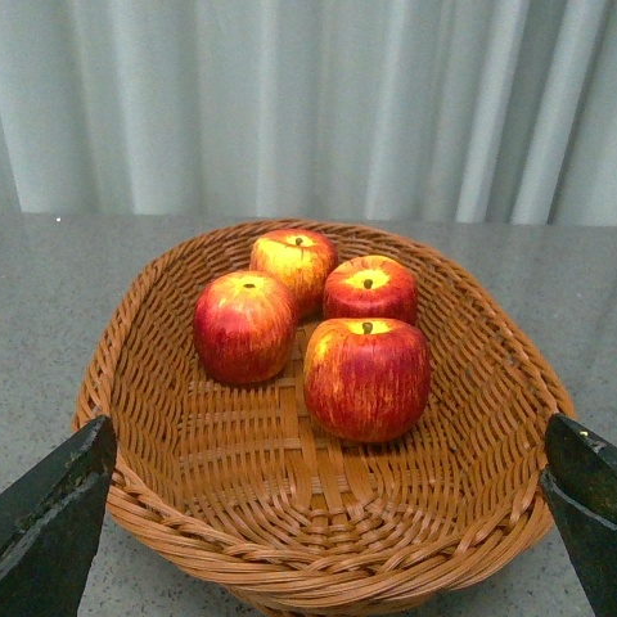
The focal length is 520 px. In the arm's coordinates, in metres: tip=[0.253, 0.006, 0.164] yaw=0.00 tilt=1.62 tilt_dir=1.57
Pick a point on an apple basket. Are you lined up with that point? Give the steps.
Apple basket: pixel (316, 566)
Going straight down, the gripper lands: below the picture
Gap right in the picture ≈ 0.007 m
Gap up in the picture ≈ 0.030 m
Picture right, in the arm's axes = (cos(yaw), sin(yaw)) = (cos(0.00), sin(0.00)) = (1.000, 0.000)
Picture up, in the arm's axes = (-sin(yaw), cos(yaw)) = (0.000, 1.000)
Move = gap right * picture right + gap up * picture up = 0.007 * (1.000, 0.000) + 0.030 * (0.000, 1.000) = (0.007, 0.030) m
Goal = tip + move = (0.253, 0.006) + (0.007, 0.030) = (0.260, 0.036) m
Length of the move = sqrt(0.007^2 + 0.030^2) = 0.031 m
Lined up (within 0.02 m)? 0.031 >= 0.02, so no
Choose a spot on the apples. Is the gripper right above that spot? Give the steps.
Apples: pixel (365, 375)
Going straight down, the gripper lands: below the picture
Gap right in the picture ≈ 0.038 m
Gap up in the picture ≈ 0.136 m
Picture right, in the arm's axes = (cos(yaw), sin(yaw)) = (cos(0.00), sin(0.00)) = (1.000, 0.000)
Picture up, in the arm's axes = (-sin(yaw), cos(yaw)) = (0.000, 1.000)
Move = gap right * picture right + gap up * picture up = 0.038 * (1.000, 0.000) + 0.136 * (0.000, 1.000) = (0.038, 0.136) m
Goal = tip + move = (0.253, 0.006) + (0.038, 0.136) = (0.291, 0.142) m
Length of the move = sqrt(0.038^2 + 0.136^2) = 0.141 m
Lined up (within 0.02 m)? 0.141 >= 0.02, so no
